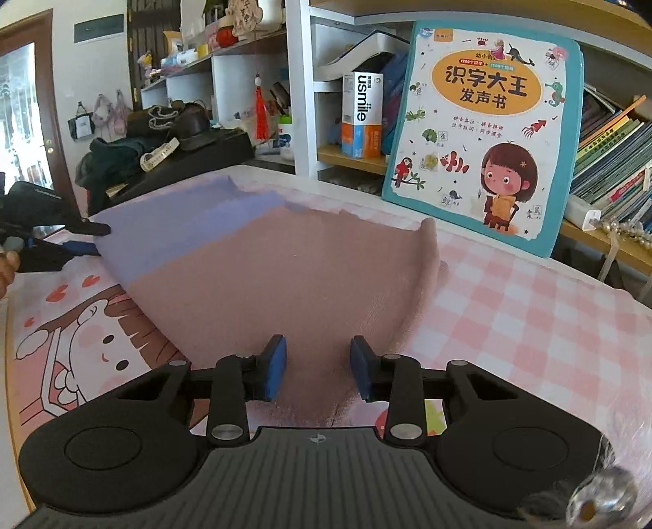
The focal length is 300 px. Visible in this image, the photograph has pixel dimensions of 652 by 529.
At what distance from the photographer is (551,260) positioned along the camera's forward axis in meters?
0.273

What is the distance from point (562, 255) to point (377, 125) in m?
0.337

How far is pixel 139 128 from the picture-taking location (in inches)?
25.02

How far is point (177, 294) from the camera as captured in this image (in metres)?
0.193

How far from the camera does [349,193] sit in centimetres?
44.1

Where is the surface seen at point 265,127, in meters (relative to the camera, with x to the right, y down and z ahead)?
(-0.105, -0.310, 0.596)

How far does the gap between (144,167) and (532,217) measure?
2.309ft

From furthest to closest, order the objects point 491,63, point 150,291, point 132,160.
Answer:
1. point 132,160
2. point 491,63
3. point 150,291

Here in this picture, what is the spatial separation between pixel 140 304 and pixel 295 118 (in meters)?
0.409

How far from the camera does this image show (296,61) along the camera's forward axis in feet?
1.365

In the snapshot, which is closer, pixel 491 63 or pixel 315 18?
pixel 491 63

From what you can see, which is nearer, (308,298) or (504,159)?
(308,298)

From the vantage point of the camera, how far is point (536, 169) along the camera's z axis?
26.3 centimetres

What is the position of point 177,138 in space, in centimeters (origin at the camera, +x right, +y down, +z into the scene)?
(-31.1, -30.0, 59.1)

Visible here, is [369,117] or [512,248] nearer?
[512,248]

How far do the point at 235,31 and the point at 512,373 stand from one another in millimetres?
729

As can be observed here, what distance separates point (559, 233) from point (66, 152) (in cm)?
285.6

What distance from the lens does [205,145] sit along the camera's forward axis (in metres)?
0.592

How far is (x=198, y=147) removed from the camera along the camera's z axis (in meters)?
0.586

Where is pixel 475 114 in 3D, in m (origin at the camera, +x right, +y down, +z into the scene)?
(0.196, -0.191, 0.298)

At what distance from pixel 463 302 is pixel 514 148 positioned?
0.207 m

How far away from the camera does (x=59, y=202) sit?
0.763 ft

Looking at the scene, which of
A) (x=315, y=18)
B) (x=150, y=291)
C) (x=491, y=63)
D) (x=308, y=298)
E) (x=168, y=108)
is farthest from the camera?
(x=168, y=108)
